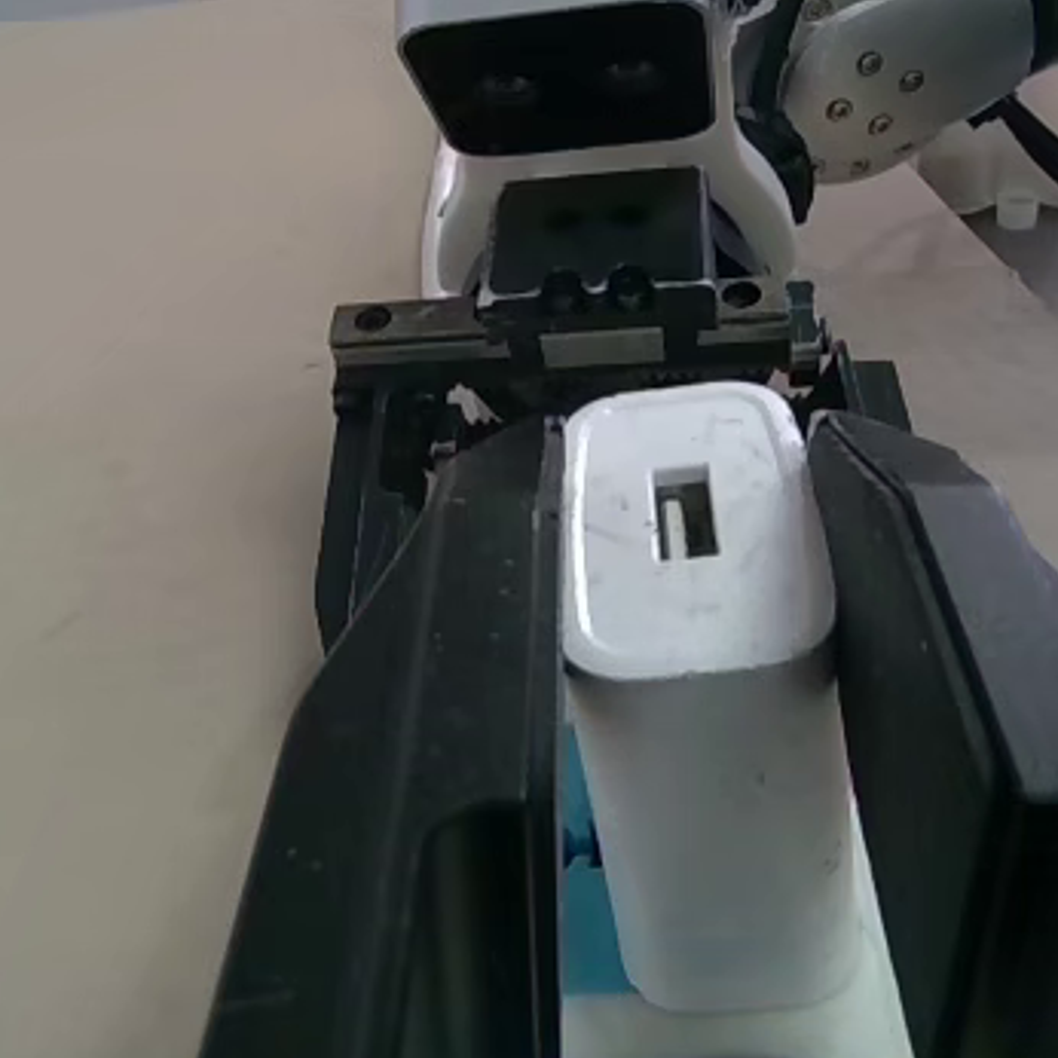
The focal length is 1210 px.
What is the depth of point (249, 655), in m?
0.21
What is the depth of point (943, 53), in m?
0.26
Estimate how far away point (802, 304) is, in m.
0.19
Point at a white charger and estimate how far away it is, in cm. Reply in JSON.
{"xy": [698, 643], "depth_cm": 8.7}
